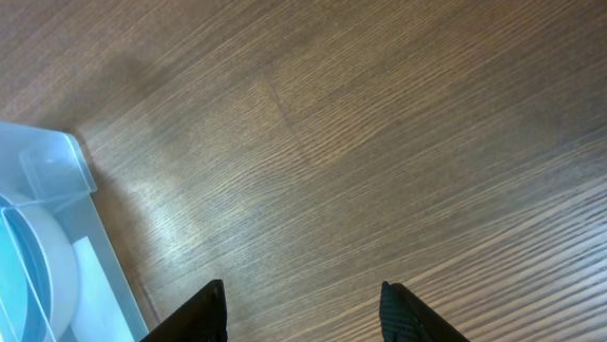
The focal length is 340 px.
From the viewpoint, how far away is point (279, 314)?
0.316 metres

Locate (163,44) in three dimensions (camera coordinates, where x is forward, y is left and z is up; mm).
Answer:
(333, 135, 122)

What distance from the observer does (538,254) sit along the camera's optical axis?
0.855ft

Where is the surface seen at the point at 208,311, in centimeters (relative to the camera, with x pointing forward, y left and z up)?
(7.6, 2.1, -3.1)

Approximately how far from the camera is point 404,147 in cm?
28.2

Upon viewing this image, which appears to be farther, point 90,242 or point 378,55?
point 90,242

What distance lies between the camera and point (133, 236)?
350 mm

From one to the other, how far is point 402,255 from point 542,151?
0.445 ft

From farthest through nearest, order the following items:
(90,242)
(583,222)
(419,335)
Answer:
(90,242) > (583,222) > (419,335)

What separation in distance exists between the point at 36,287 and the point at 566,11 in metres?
0.476

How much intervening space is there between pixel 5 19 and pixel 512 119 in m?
0.514

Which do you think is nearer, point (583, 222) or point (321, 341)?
point (583, 222)

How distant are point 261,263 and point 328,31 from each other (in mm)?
216

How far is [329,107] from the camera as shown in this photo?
29.6 centimetres

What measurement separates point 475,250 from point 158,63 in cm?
33.2

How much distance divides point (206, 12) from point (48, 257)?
0.261 metres

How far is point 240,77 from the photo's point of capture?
1.033ft

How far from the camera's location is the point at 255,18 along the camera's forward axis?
30.9cm

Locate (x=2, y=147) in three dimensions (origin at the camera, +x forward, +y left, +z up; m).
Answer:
(0.317, 0.274, 0.022)

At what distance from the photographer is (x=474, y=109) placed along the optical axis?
0.878ft

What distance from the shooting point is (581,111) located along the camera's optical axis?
249mm

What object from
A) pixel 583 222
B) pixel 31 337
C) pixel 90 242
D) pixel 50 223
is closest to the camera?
pixel 583 222

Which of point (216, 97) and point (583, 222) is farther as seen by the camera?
point (216, 97)
